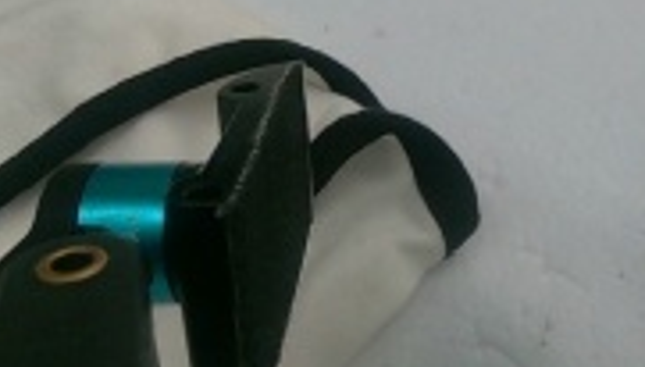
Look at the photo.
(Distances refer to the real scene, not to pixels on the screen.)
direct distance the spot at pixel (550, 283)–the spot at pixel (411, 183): 3 centimeters
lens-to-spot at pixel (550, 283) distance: 14 centimeters
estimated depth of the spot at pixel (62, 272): 7 centimeters
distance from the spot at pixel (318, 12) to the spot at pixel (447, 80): 4 centimeters
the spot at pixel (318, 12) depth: 18 centimeters
